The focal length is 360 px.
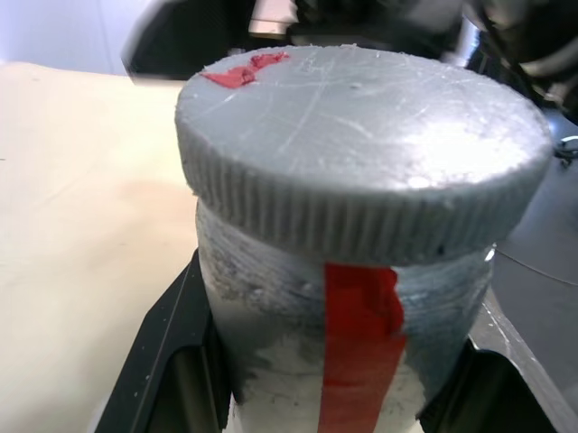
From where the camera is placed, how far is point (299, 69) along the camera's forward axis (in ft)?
0.202

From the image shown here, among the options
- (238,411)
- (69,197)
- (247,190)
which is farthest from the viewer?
(69,197)

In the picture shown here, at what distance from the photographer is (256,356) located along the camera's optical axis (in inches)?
2.28

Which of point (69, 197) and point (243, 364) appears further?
point (69, 197)

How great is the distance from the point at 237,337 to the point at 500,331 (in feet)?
0.149

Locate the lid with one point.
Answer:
(360,162)

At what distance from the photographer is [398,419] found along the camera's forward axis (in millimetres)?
63

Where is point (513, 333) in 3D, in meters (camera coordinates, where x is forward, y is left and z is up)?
(0.061, -0.039, -0.020)

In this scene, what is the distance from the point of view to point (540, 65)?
240 millimetres

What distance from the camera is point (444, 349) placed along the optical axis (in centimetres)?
5.7

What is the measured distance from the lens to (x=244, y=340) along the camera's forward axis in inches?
2.28

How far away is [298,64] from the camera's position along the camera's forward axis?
2.48 inches

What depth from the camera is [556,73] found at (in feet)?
0.780

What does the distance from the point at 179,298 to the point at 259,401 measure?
2.4 cm

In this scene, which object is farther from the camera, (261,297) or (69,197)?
(69,197)

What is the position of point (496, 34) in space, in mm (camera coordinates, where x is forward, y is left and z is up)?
(234, -138, 123)

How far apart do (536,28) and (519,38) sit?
0.010 m

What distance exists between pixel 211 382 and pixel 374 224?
0.040 m
